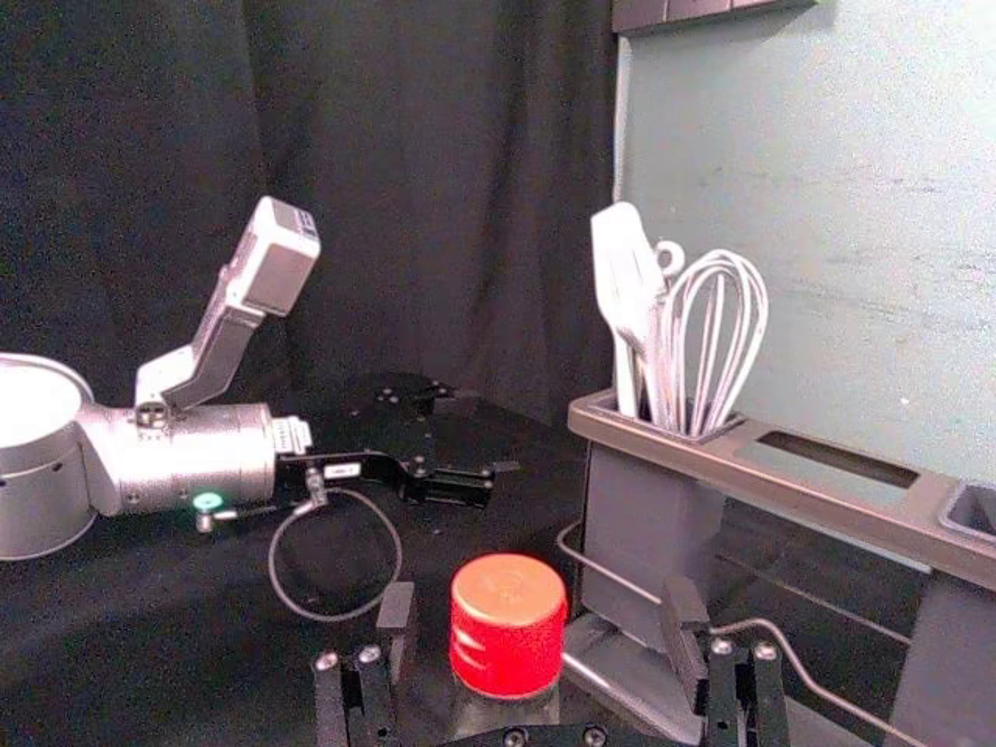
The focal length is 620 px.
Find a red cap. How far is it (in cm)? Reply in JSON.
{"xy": [509, 624], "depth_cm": 14.4}
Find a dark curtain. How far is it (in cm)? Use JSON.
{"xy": [422, 187], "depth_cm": 81.8}
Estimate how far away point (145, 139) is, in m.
0.630
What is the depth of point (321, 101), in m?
0.724
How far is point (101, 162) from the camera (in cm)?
61.7
